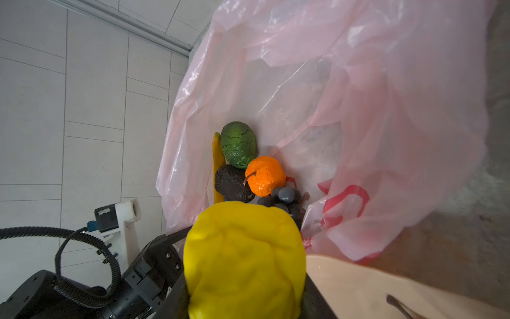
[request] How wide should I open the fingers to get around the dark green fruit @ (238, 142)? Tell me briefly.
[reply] Looks like 56 mm.
